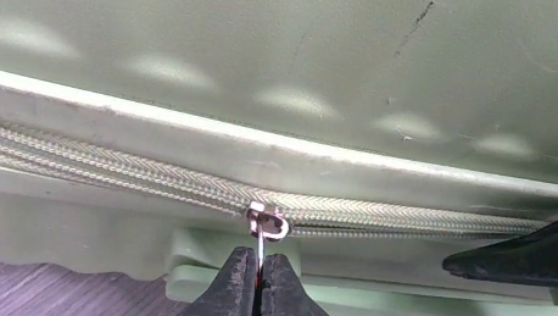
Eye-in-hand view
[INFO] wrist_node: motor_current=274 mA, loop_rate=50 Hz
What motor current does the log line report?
The log line reports a motor current of 274 mA.

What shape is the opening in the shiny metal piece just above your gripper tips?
A rounded loop

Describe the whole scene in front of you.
A pale zipper runs across a light green surface, with a shiny metal slider near the middle. Dark gripper tips reach up from the bottom edge to the slider, and another dark object pokes in from the right. A patch of purplish-grey surface shows in the lower left corner.

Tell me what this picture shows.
Your dark gripper is at the metal slider of a pale zipper that runs across a light green item.

depth of the point at (x=173, y=311) relative to the zip slider at (x=269, y=222), how much more
I need it in centimeters.
10.0

Looking at this photo, what's the depth of the point at (x=312, y=110) (centimeters)?
12.9

